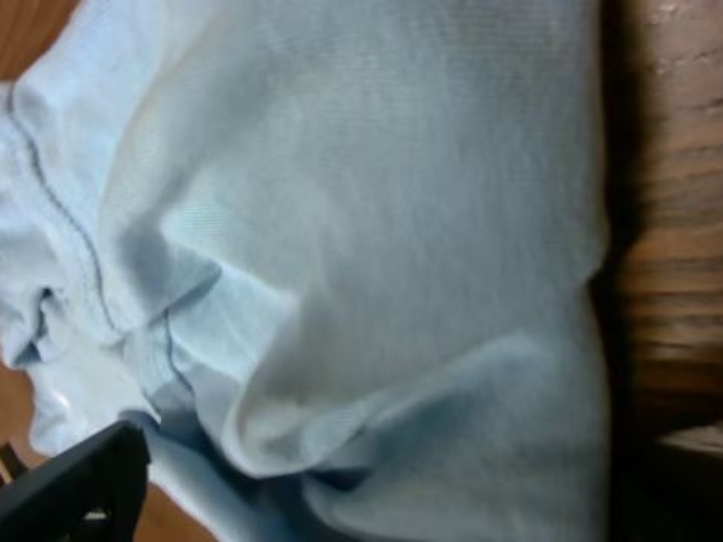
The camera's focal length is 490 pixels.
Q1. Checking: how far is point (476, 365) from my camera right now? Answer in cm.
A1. 7.2cm or so.

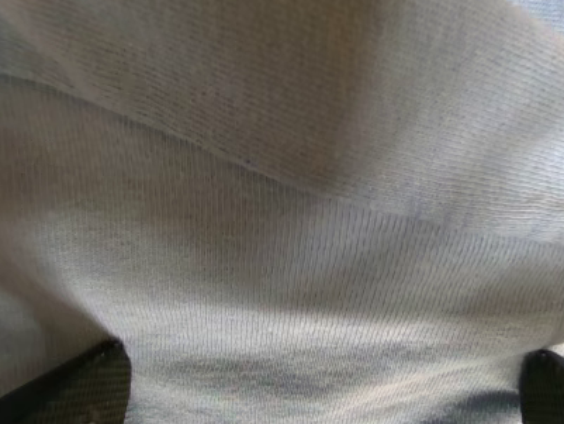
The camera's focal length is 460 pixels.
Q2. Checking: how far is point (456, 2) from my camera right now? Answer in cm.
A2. 6.4cm or so.

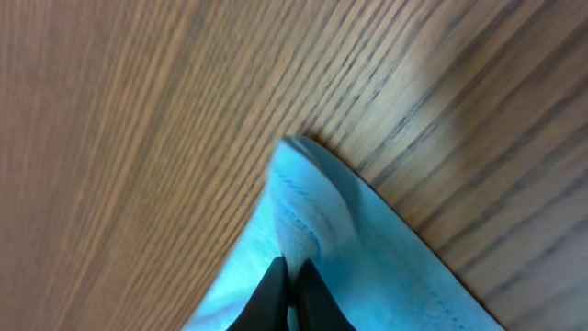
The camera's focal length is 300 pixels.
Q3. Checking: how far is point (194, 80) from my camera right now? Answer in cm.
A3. 12.5cm or so.

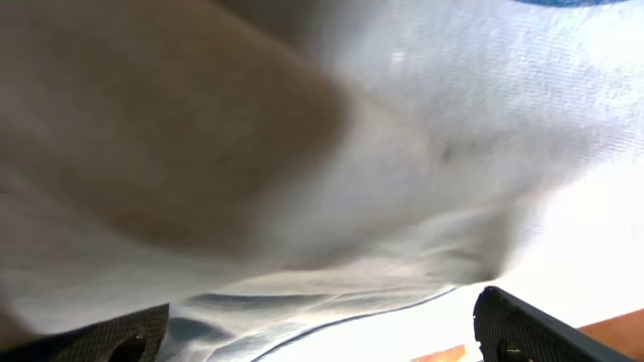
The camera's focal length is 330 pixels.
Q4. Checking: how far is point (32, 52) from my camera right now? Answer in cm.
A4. 5.2cm or so.

